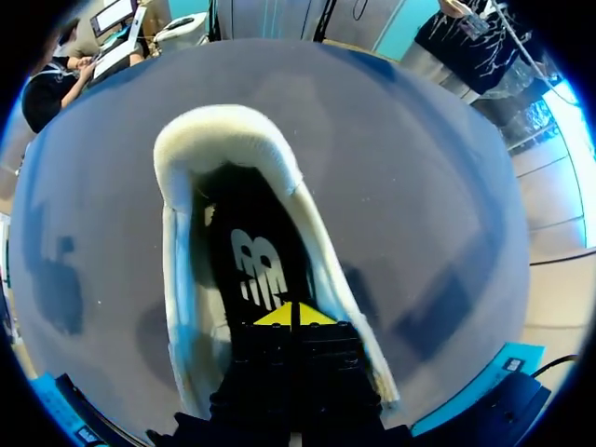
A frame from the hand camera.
The z-distance from the camera to the point at (423,226) is 18.9 centimeters.
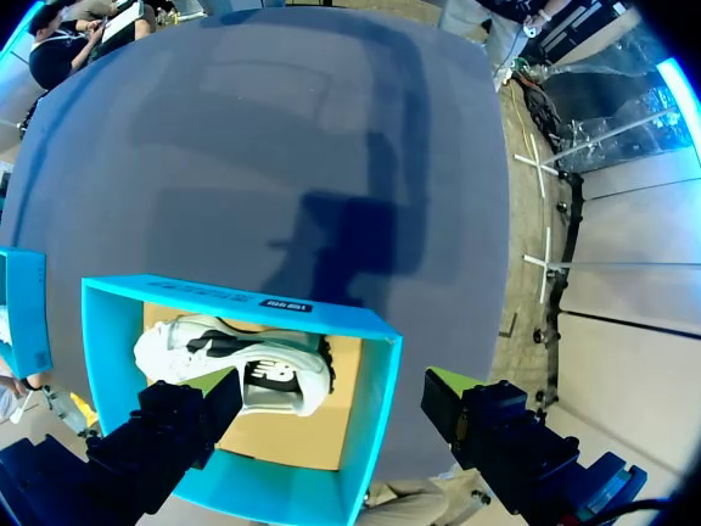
The z-distance from the camera to the point at (474,219) is 38.1 centimeters.
